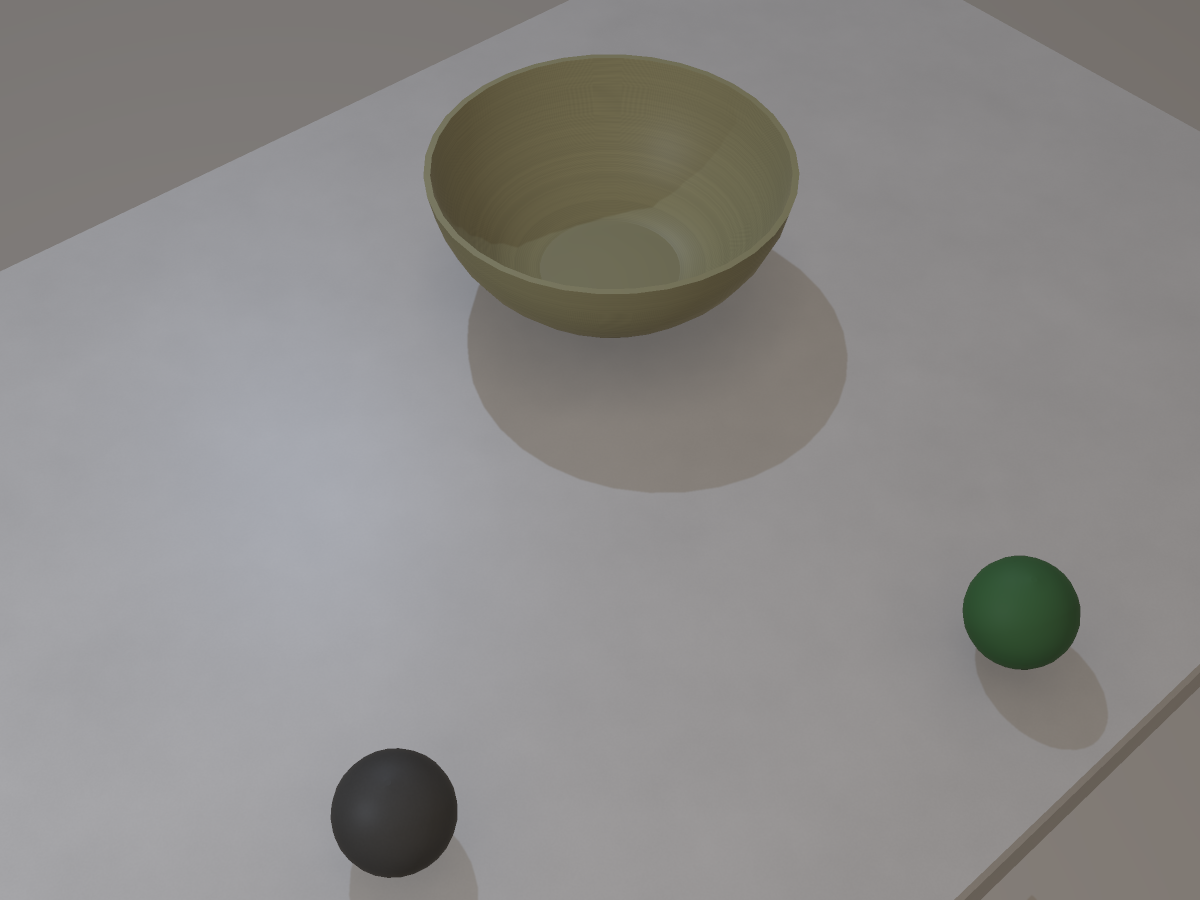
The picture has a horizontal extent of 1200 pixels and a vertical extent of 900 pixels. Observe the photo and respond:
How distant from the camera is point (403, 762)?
0.486 meters

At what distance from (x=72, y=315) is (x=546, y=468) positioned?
242 mm

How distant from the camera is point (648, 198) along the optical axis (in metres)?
0.721

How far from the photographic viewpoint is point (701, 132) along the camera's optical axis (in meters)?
0.707

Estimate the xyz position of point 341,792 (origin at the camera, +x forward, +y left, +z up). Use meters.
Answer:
(0.485, 0.086, -0.114)

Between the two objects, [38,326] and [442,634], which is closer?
[442,634]

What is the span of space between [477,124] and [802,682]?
30.9cm

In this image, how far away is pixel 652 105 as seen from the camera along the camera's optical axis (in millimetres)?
712

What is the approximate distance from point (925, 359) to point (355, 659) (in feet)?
0.954

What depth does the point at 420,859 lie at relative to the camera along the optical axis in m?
0.481

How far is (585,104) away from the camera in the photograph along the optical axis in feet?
2.341

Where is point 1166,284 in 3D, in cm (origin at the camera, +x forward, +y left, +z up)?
(69.6, -27.1, 7.9)

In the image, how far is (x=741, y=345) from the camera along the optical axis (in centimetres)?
66.9

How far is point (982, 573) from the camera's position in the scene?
546 millimetres

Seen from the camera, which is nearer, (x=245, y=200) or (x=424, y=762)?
(x=424, y=762)

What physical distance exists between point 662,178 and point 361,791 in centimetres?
36.2
